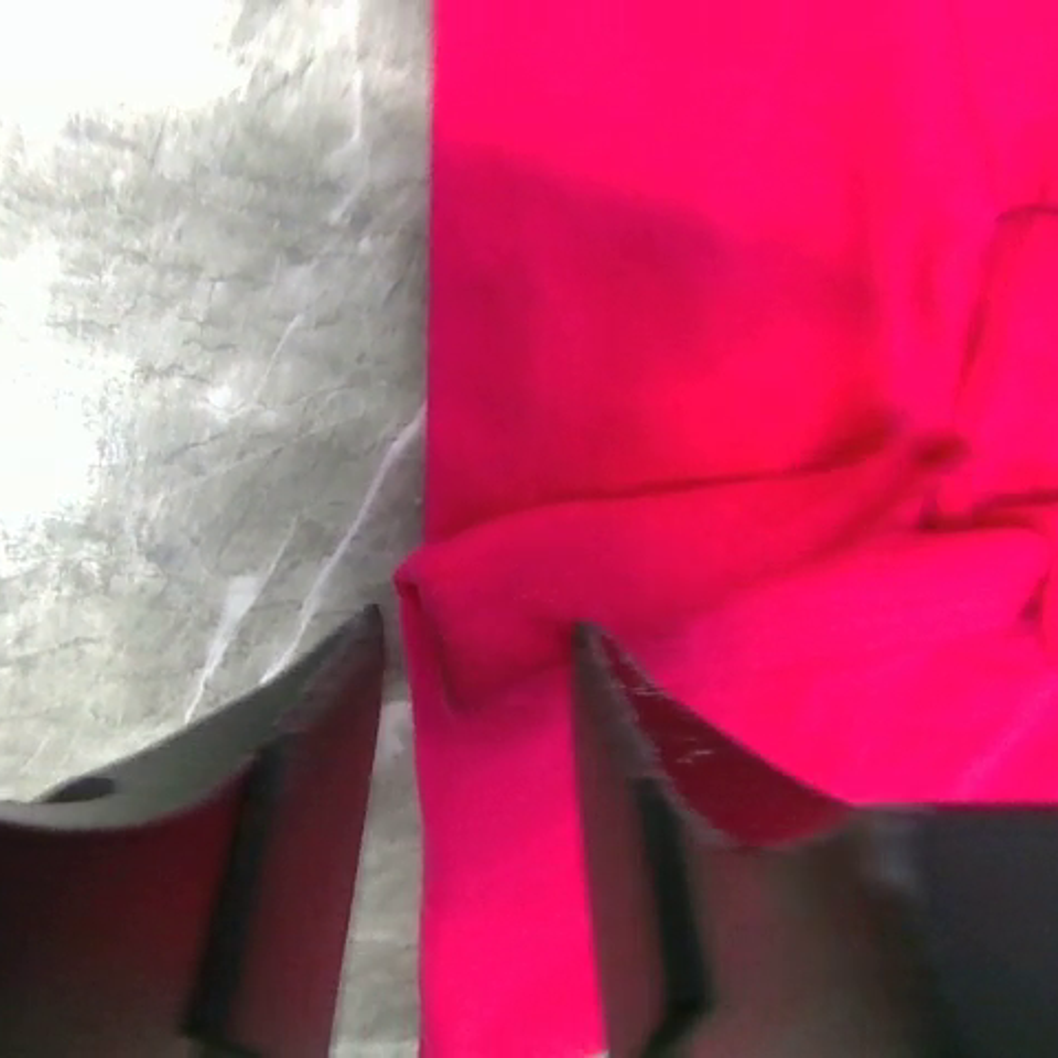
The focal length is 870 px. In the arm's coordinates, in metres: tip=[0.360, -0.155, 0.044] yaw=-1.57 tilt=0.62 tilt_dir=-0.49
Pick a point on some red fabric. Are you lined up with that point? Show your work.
Red fabric: at (825, 296)
Going straight down, the gripper lands at: (451, 597)
Offset right in the picture ≈ 0.079 m
Offset up in the picture ≈ 0.055 m
Picture right, in the arm's axes = (cos(yaw), sin(yaw)) = (cos(-1.57), sin(-1.57)) = (0.001, -1.000)
Picture up, in the arm's axes = (-sin(yaw), cos(yaw)) = (1.000, 0.001)
Move = offset right × picture right + offset up × picture up = 0.079 × (0.001, -1.000) + 0.055 × (1.000, 0.001) = (0.055, -0.079) m
Target = tip + move = (0.360, -0.155) + (0.055, -0.079) = (0.415, -0.234) m
Length of the move = √(0.055² + (-0.079)²) = 0.096 m
Lined up (within 0.02 m)? 0.096 ≥ 0.02, so no
